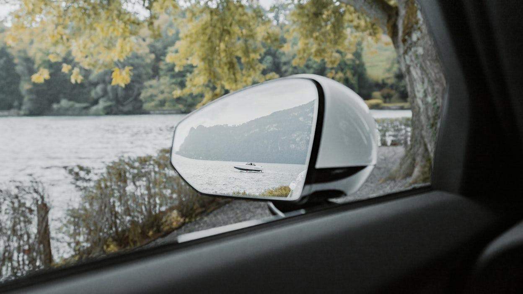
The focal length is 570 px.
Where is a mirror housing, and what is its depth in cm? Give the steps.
Pixel: (302, 145)
Edges: (172, 149), (377, 134)
Apparent span = sqrt((377 - 172)^2 + (149 - 134)^2) = 206 px
Physical span: about 25.0 cm
Depth = focal length * physical span / apparent span = 570 * 25.0 / 206 = 69.2 cm
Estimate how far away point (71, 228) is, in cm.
100.0
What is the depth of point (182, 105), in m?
0.93
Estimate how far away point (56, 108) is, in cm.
81.8
